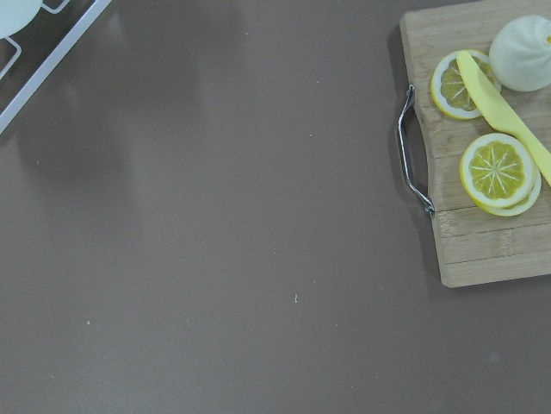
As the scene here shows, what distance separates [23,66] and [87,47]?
0.194 ft

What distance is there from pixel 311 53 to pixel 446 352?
0.285m

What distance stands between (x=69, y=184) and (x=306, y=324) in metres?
0.244

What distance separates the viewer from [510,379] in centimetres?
34.1

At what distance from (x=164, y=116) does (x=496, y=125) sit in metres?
0.281

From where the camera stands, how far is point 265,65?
1.167 feet

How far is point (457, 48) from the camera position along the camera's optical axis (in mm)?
336

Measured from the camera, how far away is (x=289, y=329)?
34.8 cm

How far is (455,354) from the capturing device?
1.126 ft

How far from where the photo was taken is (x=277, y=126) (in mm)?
354

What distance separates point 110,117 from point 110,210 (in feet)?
0.271

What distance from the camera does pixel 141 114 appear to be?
1.172 feet

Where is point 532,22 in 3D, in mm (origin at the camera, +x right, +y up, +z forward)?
(196, 142, 304)

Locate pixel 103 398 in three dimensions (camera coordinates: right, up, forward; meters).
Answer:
(-0.150, -0.165, 0.349)

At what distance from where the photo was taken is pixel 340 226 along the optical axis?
0.349 m

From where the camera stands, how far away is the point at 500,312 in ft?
1.126

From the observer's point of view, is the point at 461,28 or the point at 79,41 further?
the point at 79,41

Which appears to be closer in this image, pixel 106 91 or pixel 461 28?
pixel 461 28

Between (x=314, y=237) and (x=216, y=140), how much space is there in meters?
0.122

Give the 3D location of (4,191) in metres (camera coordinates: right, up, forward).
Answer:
(-0.244, 0.016, 0.359)
